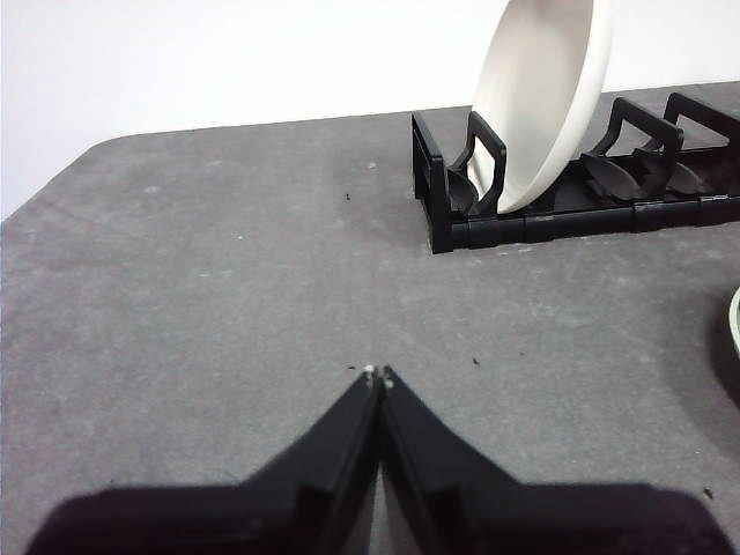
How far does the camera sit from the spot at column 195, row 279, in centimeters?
40 centimeters
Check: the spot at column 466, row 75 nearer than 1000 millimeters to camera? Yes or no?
Yes
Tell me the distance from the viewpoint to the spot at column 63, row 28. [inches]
26 inches
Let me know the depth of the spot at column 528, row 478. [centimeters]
24 centimeters
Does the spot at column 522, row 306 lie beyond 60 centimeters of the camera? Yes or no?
No
